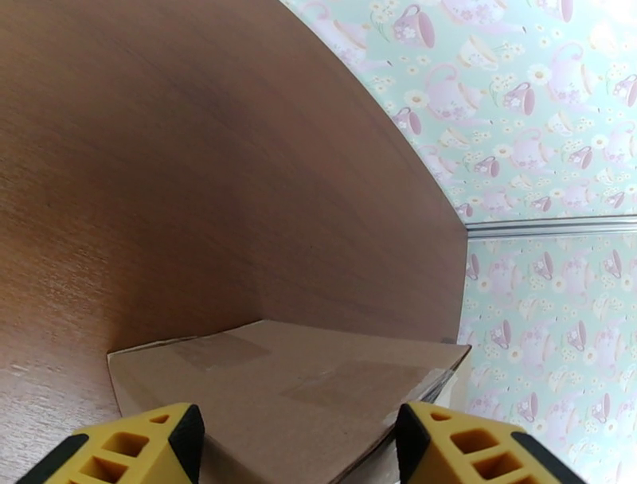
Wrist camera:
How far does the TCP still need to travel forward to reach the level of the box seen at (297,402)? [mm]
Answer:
approx. 20 millimeters
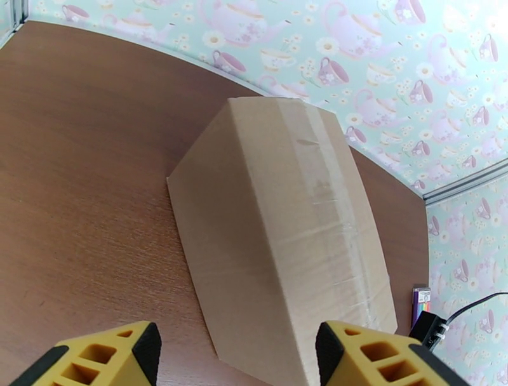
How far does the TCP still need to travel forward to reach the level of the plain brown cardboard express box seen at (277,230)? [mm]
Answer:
approx. 92 millimeters
